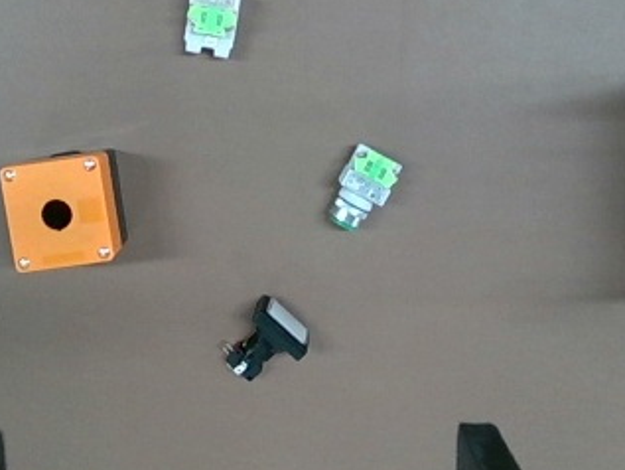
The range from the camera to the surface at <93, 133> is 589 mm.
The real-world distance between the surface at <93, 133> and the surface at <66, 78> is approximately 48 mm.
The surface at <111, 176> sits 563 mm from the camera.
